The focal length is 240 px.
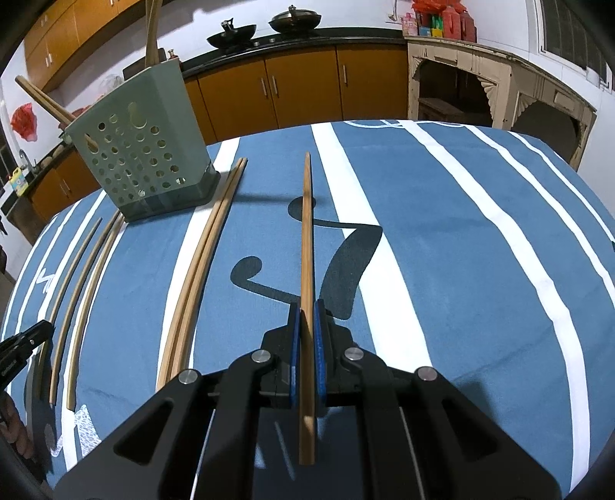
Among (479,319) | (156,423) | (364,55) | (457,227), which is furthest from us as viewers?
(364,55)

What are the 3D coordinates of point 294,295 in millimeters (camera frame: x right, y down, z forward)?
(-8, 27, 141)

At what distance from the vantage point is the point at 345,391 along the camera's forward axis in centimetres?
6.6

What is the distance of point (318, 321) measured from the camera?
10.4 cm

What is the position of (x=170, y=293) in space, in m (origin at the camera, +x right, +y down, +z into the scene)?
(-0.101, 0.032, 0.152)

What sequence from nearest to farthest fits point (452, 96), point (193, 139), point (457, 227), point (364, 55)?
point (457, 227) < point (193, 139) < point (364, 55) < point (452, 96)

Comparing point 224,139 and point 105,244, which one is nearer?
point 105,244

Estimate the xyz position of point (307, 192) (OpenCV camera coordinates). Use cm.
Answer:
(0.0, -4.8, 19.8)

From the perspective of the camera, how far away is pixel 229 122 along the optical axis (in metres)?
1.186

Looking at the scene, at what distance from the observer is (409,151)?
0.782 feet

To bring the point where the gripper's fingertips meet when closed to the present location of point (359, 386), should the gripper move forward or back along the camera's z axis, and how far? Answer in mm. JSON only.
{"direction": "back", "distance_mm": 62}

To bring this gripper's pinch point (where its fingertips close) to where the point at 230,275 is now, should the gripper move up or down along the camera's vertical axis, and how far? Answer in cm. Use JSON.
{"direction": "up", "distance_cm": 1.9}

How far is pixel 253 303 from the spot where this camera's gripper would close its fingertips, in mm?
36

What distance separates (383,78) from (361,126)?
114.1cm

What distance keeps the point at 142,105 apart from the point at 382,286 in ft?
0.735

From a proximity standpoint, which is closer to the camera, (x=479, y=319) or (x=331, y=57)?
(x=479, y=319)

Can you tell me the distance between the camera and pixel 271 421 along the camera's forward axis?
0.094 m

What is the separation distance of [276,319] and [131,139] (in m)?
0.196

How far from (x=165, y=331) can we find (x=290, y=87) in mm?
1322

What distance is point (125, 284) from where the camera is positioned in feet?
0.534

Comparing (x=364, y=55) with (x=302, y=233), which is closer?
(x=302, y=233)

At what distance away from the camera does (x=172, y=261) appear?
0.173 m

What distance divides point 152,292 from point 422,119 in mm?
1368

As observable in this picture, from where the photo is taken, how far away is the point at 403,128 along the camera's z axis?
28.4 centimetres

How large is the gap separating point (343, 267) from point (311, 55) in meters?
1.284

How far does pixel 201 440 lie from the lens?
1.97 inches

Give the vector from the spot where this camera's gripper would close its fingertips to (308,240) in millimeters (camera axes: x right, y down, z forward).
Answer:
(0, -42, 33)
